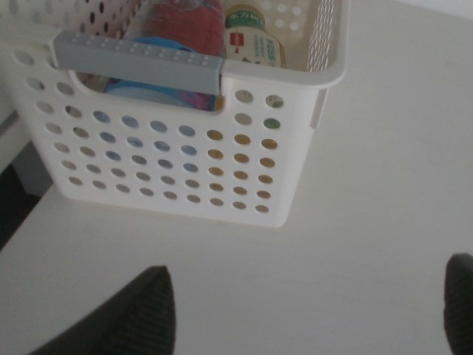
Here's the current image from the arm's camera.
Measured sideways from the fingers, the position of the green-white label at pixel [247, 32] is 4.5 cm left.
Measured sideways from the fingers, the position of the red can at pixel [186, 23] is 8.0 cm left.
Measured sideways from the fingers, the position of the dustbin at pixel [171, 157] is 7.7 cm left.
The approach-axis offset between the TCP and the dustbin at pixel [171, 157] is 14.2 cm.
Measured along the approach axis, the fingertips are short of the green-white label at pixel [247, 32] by 27.9 cm.
